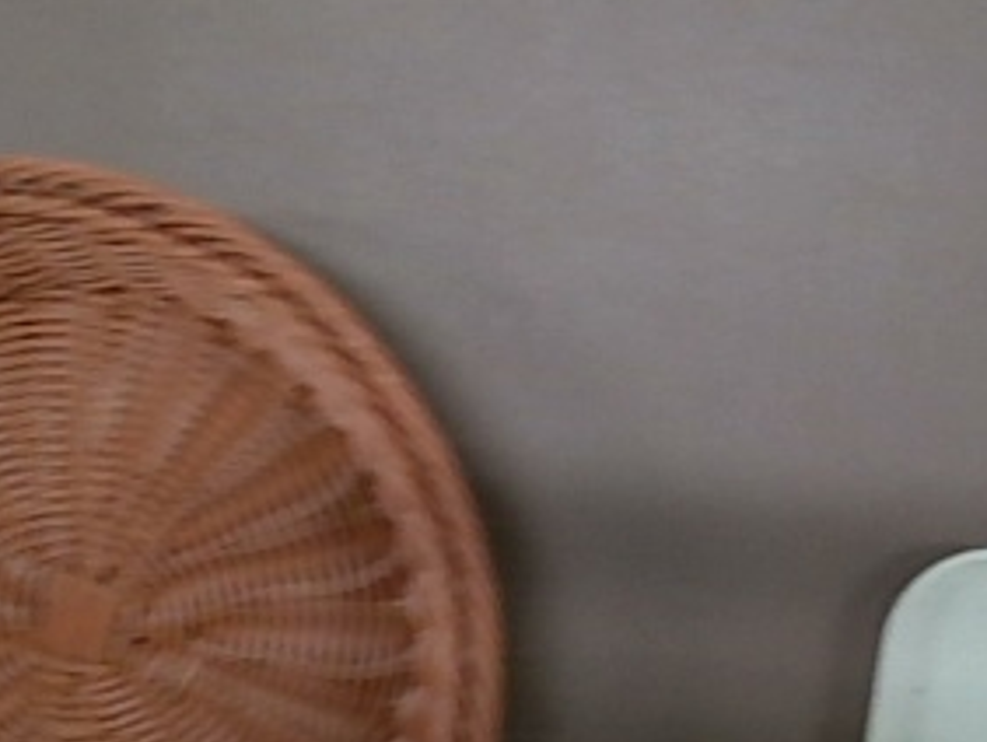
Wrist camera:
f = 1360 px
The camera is 44.2cm above the work surface.
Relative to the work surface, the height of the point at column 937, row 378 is 0.0cm.
